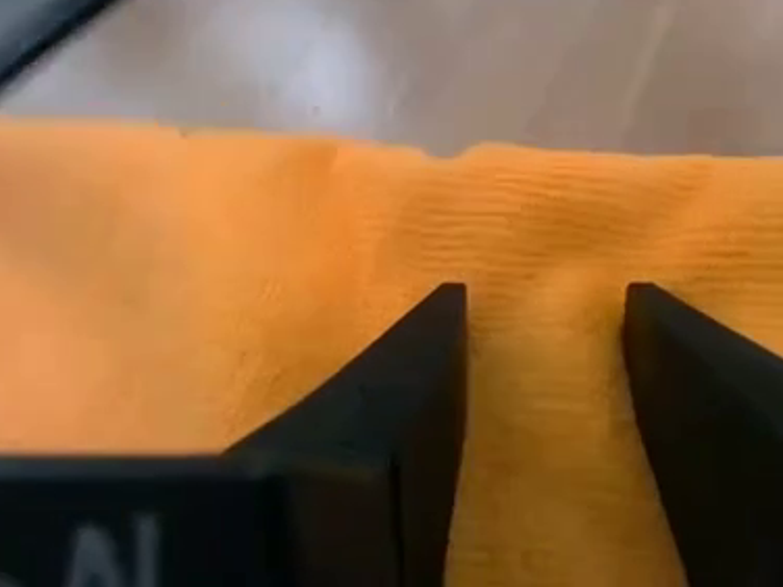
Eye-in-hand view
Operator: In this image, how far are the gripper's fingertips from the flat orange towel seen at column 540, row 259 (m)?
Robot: 0.014m
